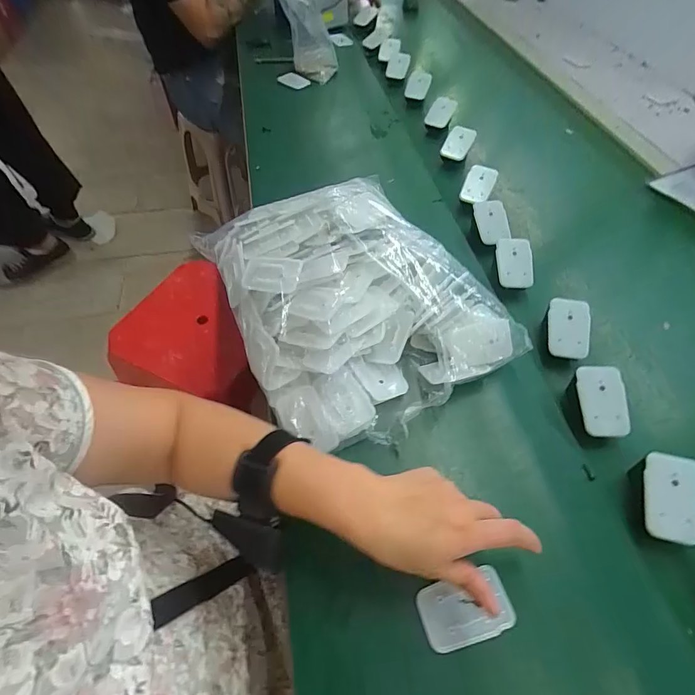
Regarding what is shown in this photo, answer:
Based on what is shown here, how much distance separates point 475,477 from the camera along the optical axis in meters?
0.369

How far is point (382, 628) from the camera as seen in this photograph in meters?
0.310

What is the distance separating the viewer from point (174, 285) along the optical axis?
0.805 meters

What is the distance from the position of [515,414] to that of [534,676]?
0.687 feet

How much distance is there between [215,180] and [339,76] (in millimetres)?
768

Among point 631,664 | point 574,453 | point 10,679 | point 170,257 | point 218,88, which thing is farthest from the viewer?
point 170,257

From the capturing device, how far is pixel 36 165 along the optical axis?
1.122 m

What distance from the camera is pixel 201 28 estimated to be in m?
0.829

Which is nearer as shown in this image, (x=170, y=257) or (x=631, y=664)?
(x=631, y=664)

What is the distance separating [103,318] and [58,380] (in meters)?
1.227

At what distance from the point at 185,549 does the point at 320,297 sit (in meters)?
0.295

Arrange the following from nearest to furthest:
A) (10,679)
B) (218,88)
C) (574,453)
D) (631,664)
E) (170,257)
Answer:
(10,679) → (631,664) → (574,453) → (218,88) → (170,257)

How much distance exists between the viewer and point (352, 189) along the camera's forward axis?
1.598 feet

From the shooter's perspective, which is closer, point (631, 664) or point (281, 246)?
point (631, 664)

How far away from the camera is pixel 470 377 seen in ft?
1.319

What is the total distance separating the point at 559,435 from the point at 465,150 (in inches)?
18.58

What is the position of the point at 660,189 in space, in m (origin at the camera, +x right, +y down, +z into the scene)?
(0.487, -0.246, 0.611)

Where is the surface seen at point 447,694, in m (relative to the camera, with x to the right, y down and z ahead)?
(0.073, 0.255, 0.288)

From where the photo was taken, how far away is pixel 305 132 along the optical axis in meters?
0.821

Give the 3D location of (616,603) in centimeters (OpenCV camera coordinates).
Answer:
(21.7, 20.7, 31.7)

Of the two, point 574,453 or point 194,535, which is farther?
point 194,535

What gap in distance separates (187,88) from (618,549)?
128.8cm

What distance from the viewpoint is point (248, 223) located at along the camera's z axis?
48.0cm
